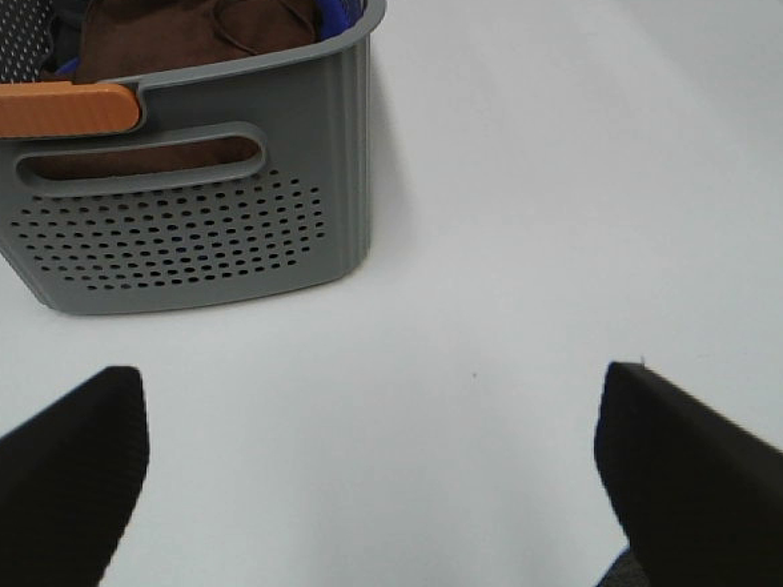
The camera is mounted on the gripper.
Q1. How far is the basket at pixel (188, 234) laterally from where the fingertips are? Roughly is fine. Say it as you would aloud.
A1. left by ten centimetres

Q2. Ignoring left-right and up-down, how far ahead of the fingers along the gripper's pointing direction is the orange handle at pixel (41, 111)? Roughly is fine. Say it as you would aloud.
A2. nineteen centimetres

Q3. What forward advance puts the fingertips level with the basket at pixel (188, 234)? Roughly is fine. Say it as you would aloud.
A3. twenty-five centimetres

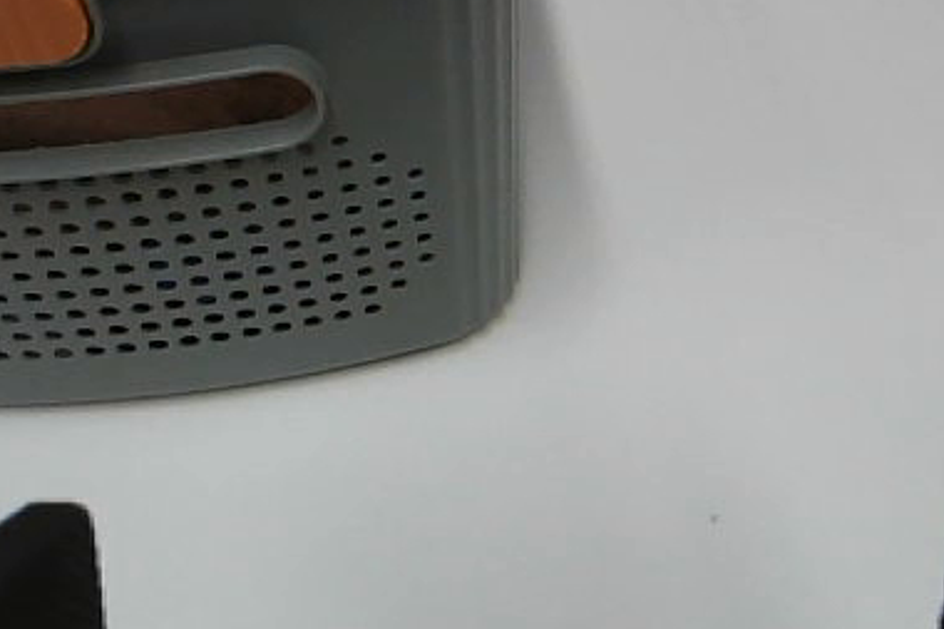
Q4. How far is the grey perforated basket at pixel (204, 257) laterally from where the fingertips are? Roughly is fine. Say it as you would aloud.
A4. left by nine centimetres

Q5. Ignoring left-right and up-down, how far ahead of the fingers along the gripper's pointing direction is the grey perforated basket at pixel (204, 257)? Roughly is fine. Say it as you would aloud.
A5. twenty-five centimetres

